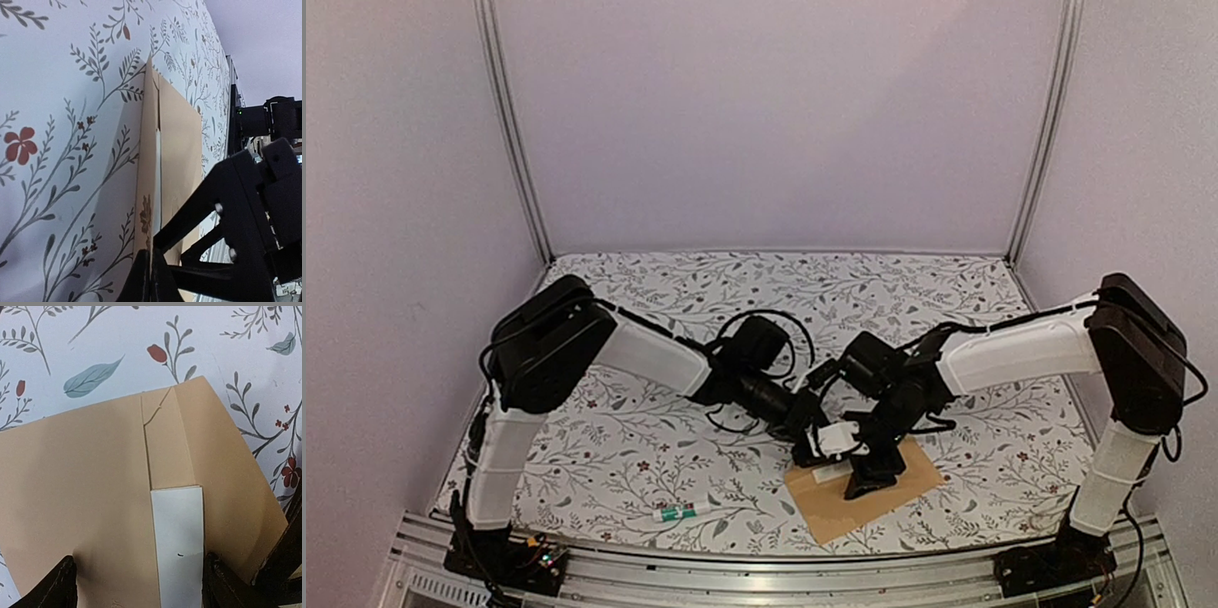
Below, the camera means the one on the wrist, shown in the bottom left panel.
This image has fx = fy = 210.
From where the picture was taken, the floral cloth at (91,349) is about 3.6 inches away.
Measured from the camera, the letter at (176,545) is 3.5 inches away.
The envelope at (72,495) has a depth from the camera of 3.7 inches.
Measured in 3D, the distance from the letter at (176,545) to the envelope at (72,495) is 2.1 inches.
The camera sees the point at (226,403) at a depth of 3.7 inches.
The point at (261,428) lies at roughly 3.8 inches from the camera.
